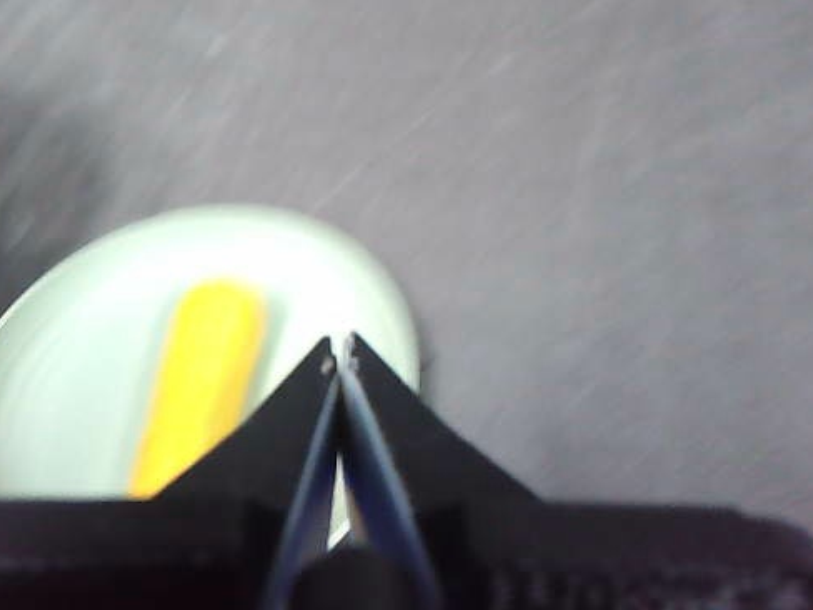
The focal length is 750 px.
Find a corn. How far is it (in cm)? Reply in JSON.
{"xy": [199, 380], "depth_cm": 31.3}
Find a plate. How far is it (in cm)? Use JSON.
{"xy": [47, 380], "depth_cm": 35.8}
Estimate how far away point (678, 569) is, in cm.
5.3
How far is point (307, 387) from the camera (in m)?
0.11
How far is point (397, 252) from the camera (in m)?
0.41
